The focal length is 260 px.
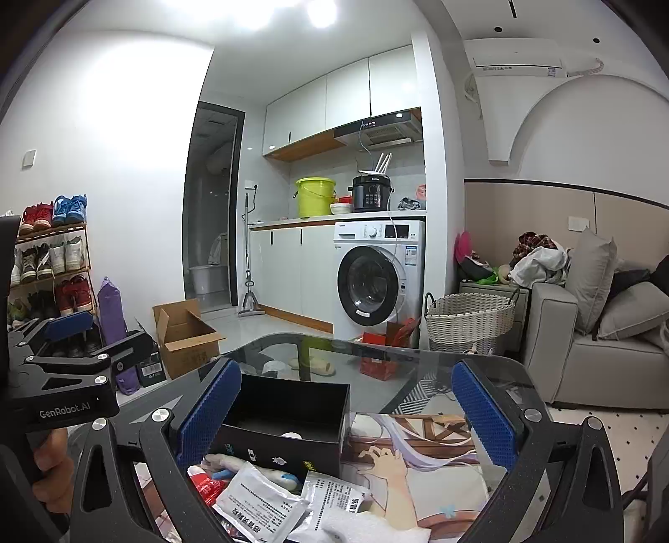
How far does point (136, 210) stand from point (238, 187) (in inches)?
52.15

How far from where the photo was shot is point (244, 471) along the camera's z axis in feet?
0.642

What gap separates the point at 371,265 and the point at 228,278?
1.608m

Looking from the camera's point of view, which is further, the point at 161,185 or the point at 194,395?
the point at 161,185

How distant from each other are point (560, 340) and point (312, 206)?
184.8 cm

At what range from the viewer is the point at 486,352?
1.053 meters

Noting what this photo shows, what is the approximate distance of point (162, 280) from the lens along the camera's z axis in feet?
4.230

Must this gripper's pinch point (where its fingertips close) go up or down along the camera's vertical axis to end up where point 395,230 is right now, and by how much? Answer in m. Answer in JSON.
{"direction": "up", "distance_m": 0.373}

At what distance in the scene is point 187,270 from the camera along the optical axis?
2.114 meters

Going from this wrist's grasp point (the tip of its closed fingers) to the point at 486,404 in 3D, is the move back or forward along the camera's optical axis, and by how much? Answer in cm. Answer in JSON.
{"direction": "back", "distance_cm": 5.3}

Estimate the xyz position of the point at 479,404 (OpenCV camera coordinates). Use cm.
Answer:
(5.1, 4.4, 8.2)

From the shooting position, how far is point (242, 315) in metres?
2.356

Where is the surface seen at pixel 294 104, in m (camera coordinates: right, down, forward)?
(-0.527, -1.869, 2.058)

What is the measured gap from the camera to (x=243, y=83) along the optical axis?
178.3 cm

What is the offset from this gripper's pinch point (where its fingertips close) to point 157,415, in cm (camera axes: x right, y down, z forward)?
(-6.3, 0.4, -7.0)

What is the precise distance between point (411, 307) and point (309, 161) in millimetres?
2005

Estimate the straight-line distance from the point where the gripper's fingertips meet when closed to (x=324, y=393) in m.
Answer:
0.220

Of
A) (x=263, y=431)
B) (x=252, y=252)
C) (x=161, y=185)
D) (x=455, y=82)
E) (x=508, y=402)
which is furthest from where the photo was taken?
(x=252, y=252)

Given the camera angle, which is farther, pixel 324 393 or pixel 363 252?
pixel 363 252

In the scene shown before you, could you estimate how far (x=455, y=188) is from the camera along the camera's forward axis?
1.430m

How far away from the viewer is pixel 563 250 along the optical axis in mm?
1112

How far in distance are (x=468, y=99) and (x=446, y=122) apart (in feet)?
2.063

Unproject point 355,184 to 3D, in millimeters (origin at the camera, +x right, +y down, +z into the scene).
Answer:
(61, -722, 1658)

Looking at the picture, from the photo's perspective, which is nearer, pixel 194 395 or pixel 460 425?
pixel 194 395

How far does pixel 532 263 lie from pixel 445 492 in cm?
141.9

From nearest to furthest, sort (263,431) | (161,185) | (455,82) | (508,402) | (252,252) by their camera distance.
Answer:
1. (508,402)
2. (263,431)
3. (161,185)
4. (455,82)
5. (252,252)

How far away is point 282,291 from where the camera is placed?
2251 mm
